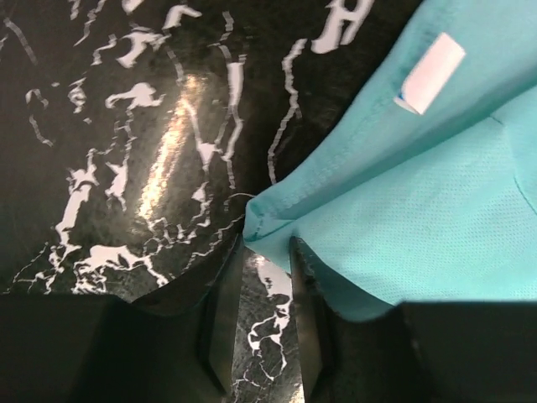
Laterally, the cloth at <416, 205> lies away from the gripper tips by 0.066 m right.
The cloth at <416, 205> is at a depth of 0.141 m.
